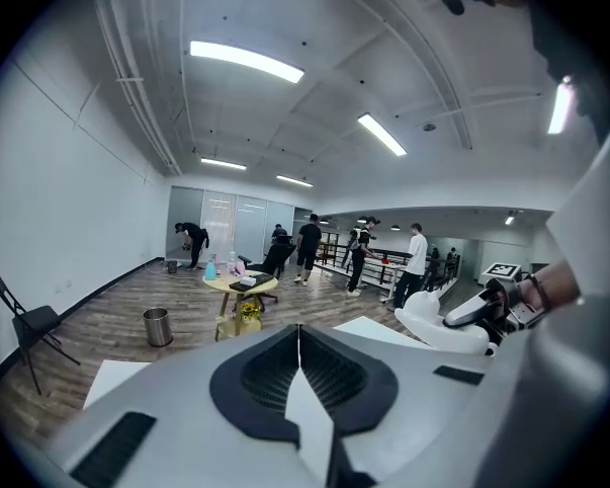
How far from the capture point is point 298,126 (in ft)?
10.35

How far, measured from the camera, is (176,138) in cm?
273.9

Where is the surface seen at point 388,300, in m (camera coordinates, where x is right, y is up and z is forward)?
(1.716, -1.127, 2.793)

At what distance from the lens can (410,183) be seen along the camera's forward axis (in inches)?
124.02

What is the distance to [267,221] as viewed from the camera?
5.37m

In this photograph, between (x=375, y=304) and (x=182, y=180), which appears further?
(x=182, y=180)

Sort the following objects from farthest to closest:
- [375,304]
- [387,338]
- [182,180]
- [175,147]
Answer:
[182,180], [175,147], [375,304], [387,338]

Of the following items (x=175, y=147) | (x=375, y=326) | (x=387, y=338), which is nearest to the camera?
(x=387, y=338)

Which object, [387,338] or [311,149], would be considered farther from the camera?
[311,149]

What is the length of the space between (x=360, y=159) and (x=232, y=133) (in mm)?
3745

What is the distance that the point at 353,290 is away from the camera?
3192 millimetres

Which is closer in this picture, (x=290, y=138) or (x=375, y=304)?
(x=375, y=304)

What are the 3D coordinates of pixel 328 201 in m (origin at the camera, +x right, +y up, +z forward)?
(0.868, 1.564, 5.568)

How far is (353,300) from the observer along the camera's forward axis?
110.85 inches

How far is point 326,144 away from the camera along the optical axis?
3785 millimetres

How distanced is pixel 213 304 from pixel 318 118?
13.449 feet

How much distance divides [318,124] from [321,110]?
42.2cm

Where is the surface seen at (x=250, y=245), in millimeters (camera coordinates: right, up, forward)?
(-1889, -45, 5091)

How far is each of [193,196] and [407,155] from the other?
6036 mm

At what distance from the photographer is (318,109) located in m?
2.58

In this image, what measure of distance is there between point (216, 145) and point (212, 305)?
4157 millimetres

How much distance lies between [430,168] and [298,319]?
402.2cm

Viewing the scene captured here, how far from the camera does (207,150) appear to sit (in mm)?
3767
